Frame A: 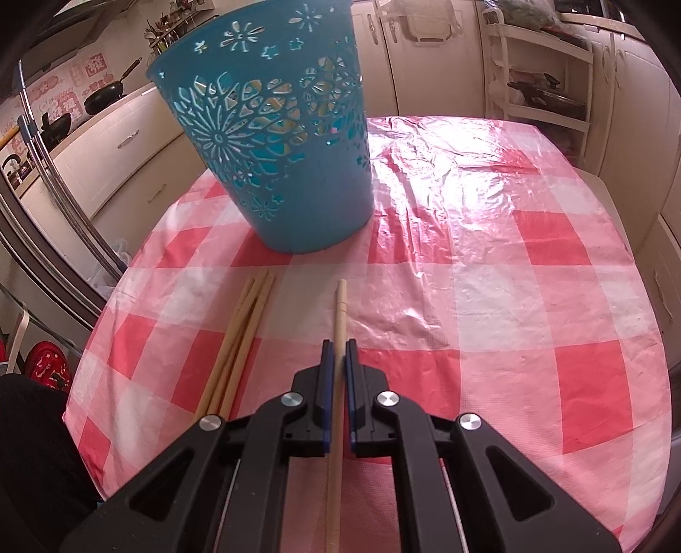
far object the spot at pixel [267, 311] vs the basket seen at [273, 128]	the spot at pixel [267, 311]
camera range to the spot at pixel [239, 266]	19 cm
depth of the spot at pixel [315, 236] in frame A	17 cm
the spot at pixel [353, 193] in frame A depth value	16 cm
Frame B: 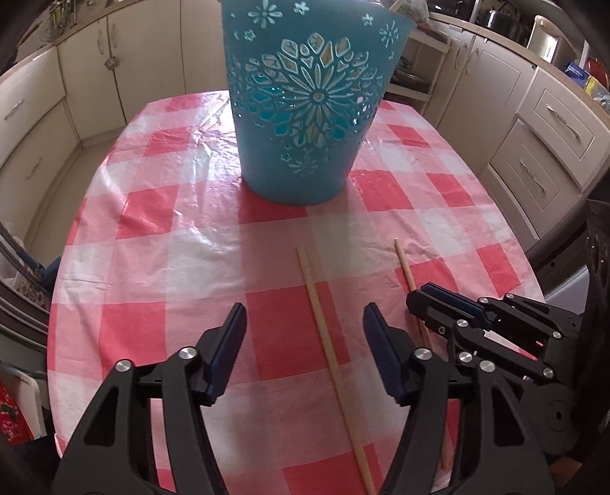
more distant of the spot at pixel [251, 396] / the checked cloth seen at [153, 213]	the checked cloth seen at [153, 213]
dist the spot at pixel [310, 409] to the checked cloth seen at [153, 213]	19 cm
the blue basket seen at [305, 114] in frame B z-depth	12 cm
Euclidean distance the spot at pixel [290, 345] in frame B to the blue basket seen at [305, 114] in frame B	13 cm
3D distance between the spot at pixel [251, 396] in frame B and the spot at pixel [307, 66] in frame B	18 cm
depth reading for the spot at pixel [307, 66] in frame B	9 cm
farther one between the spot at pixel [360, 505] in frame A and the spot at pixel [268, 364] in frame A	the spot at pixel [268, 364] in frame A
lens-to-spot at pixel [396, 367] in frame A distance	12 cm
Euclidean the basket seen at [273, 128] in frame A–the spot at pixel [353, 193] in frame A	7 cm
